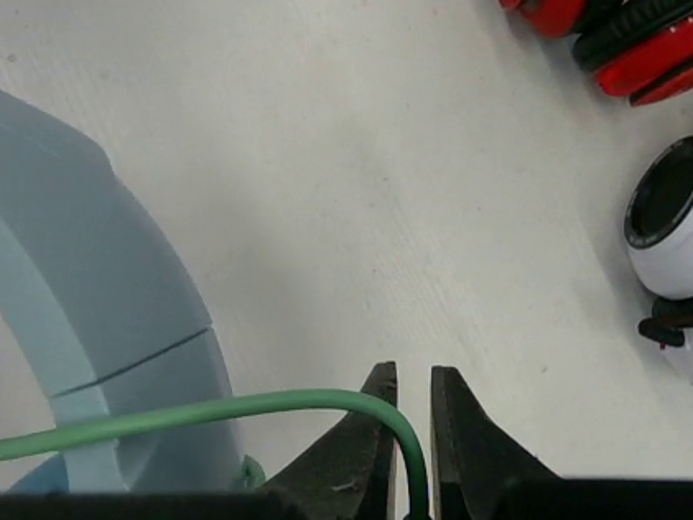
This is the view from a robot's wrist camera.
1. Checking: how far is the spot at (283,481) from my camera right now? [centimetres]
8.3 centimetres
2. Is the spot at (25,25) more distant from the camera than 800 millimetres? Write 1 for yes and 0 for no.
0
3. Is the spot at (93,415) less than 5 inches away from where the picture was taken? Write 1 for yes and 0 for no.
1
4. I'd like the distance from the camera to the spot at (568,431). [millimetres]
373 millimetres
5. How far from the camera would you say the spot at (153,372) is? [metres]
0.114 metres
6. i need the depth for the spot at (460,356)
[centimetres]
37.1 centimetres
